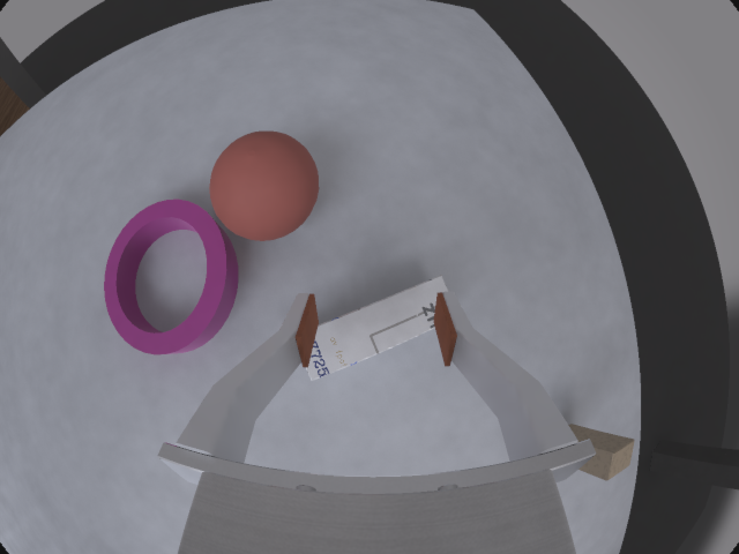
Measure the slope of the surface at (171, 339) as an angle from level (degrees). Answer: 0
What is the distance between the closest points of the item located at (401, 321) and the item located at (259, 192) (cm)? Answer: 5
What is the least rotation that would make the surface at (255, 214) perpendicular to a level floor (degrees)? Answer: 34
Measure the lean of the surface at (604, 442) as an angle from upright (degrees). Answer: 0
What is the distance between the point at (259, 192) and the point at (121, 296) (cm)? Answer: 13
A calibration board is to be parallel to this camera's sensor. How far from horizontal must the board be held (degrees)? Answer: 14
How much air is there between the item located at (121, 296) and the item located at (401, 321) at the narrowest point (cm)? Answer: 5
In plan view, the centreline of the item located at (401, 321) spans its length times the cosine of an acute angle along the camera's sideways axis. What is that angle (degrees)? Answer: 23
